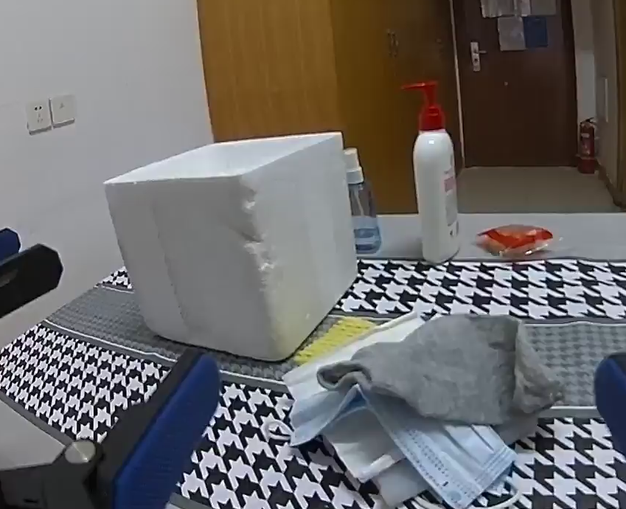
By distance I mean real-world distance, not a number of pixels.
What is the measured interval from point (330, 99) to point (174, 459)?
5.119 ft

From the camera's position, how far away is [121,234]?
404 millimetres

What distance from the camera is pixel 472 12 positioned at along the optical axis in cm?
327.7

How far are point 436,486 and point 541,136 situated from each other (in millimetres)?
3900

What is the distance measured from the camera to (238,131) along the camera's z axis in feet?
5.778

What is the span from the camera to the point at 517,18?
10.246ft

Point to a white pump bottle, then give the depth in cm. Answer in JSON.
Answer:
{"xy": [436, 187], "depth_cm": 46.2}

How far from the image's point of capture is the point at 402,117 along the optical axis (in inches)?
86.09

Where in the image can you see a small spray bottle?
[362, 209]

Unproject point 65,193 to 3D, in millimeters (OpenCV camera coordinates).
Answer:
(-763, -166, 1222)

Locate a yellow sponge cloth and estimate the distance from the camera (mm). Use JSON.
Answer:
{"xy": [336, 338], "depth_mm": 363}

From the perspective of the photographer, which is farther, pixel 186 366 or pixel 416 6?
pixel 416 6

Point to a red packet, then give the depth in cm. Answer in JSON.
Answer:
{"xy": [517, 239], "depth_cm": 46.0}

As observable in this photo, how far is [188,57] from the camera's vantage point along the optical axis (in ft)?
5.322

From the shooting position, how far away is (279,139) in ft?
1.544

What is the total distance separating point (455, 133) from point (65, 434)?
145.00 inches

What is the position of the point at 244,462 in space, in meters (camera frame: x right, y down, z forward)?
(-0.050, 0.136, 0.274)

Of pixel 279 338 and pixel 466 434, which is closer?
pixel 466 434

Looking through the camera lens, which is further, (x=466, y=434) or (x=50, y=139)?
(x=50, y=139)

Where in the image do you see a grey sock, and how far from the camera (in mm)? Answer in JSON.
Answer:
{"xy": [450, 368], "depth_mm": 247}

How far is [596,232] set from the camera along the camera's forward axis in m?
0.483

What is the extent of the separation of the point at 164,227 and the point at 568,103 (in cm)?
383.6

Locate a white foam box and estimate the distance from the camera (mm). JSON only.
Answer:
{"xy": [237, 239], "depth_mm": 335}
